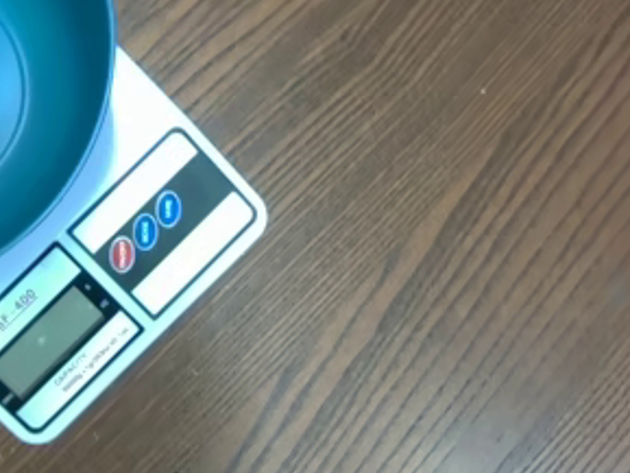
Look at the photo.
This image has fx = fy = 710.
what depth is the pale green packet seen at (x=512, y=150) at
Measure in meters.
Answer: no pale green packet in this image
Give me the range from the camera to the white scale seen at (x=199, y=214). Measure in meters.
Answer: 0.314
